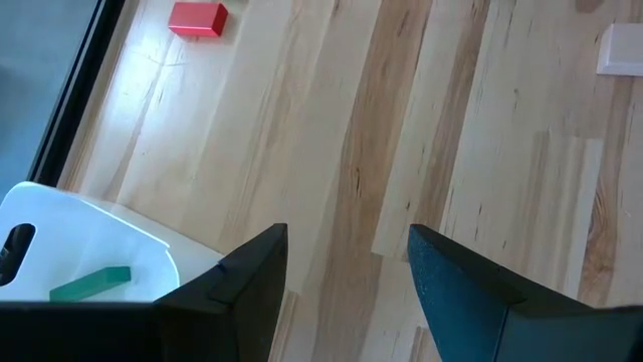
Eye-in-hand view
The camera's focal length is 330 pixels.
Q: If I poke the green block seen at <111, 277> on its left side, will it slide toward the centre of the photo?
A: yes
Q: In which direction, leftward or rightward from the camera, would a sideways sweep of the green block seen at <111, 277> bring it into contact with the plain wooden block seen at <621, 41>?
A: rightward
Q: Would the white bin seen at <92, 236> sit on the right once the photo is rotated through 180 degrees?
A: yes
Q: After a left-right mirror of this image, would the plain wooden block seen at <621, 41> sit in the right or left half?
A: left
